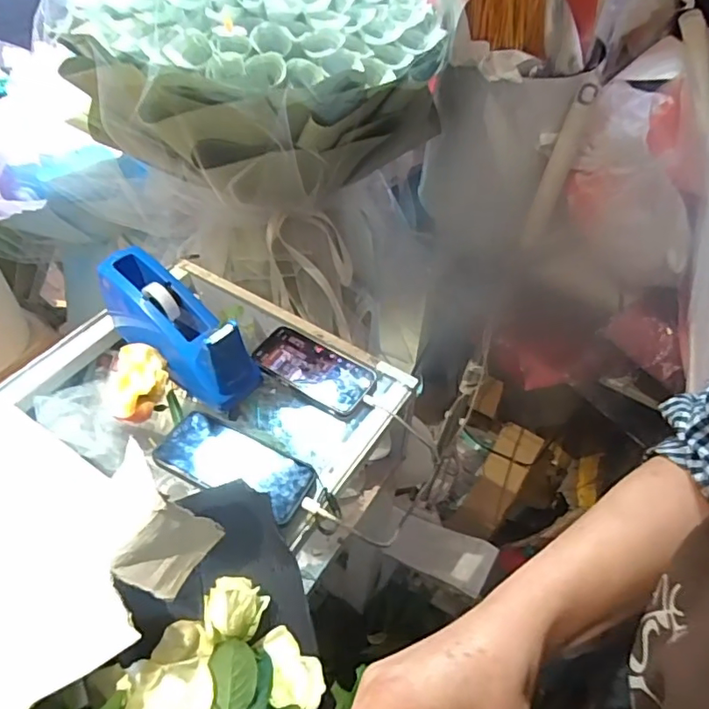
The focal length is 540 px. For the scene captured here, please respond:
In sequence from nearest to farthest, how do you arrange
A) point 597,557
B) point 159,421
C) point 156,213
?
1. point 597,557
2. point 159,421
3. point 156,213

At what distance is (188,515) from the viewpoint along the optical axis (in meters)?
0.42

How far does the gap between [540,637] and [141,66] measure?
0.63 meters

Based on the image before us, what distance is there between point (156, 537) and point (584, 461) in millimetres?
1029

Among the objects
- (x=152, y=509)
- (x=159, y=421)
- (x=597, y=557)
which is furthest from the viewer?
(x=159, y=421)

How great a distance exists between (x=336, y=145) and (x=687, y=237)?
49.8 cm

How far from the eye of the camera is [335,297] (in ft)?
2.60

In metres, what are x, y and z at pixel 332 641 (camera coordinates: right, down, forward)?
(-0.045, 0.586, 1.100)

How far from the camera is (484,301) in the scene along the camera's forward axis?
1.00 metres

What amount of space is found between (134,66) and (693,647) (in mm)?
665

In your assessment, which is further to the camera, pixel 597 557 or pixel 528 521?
pixel 528 521

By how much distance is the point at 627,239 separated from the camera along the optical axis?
29.95 inches

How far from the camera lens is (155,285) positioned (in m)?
0.60

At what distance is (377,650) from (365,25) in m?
1.07

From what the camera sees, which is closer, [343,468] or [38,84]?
[343,468]

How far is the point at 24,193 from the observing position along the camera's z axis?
89.3 centimetres

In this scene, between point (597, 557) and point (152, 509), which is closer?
point (597, 557)

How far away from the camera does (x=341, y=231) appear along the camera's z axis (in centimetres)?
84.3

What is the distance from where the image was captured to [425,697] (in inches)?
9.51

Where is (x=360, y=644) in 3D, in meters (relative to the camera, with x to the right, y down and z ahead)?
(0.012, 0.591, 1.095)

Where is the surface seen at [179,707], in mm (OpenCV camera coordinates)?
(-128, 258, 392)

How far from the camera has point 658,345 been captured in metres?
0.76
